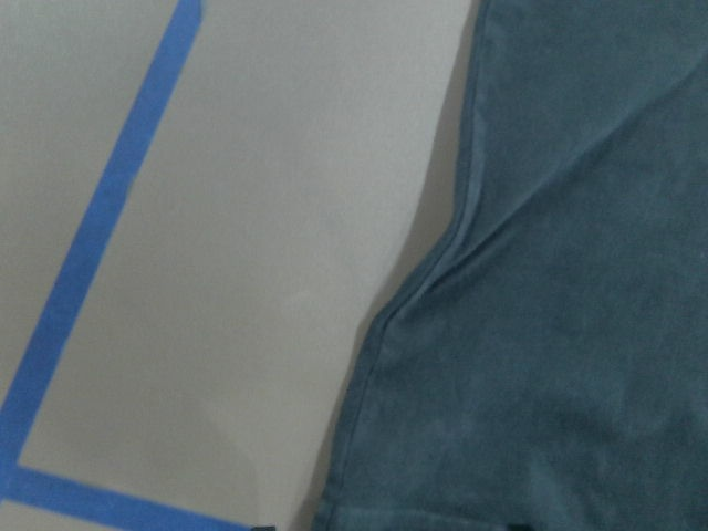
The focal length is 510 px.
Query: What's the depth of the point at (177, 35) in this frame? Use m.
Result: 0.18 meters.
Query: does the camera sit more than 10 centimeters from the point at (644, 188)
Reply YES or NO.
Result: YES.
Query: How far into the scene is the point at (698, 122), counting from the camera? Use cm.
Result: 21 centimeters.
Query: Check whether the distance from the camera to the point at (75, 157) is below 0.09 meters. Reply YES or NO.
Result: NO.
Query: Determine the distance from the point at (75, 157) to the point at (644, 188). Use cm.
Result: 20 centimeters.
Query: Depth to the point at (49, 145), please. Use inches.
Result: 6 inches.
